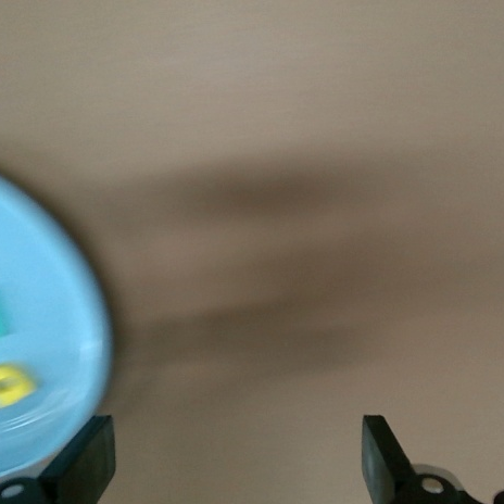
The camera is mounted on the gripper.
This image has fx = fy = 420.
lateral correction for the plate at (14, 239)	left
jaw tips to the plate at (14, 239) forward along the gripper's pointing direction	6.6 centimetres
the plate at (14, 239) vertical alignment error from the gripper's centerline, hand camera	7.1 centimetres up
